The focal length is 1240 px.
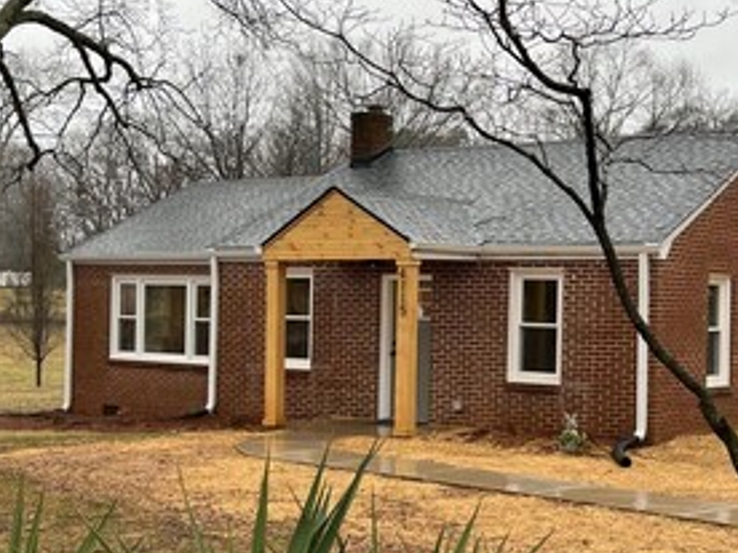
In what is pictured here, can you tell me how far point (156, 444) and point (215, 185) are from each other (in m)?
9.52

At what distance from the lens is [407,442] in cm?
1599

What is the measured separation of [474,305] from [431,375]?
1206 mm

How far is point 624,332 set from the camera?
15.7 m

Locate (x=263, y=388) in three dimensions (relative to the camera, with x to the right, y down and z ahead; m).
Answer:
(-1.64, 1.75, 19.28)

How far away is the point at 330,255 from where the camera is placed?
17.1m

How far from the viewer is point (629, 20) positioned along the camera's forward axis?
4.91 meters

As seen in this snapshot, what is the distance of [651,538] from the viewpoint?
30.9ft

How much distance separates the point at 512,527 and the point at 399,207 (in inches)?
324

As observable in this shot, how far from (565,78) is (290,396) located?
48.6 feet

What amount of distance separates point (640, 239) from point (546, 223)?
1.70m

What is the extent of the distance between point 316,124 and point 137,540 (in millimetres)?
36875

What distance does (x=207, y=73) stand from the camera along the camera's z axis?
134 feet

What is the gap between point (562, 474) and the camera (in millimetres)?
13315

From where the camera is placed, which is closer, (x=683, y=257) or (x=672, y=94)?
(x=683, y=257)

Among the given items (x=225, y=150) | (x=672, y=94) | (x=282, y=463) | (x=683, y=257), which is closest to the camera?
(x=282, y=463)

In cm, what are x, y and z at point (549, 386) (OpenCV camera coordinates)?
(241, 146, 1636)

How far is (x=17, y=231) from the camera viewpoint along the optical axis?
5562 cm

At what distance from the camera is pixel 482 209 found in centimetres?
1837

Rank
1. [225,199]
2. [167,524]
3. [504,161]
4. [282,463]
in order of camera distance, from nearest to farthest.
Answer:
[167,524], [282,463], [504,161], [225,199]

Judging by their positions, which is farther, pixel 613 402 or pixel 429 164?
pixel 429 164

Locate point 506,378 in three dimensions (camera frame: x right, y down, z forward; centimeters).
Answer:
(187, 138, 1671)

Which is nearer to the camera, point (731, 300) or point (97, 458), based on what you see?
point (97, 458)
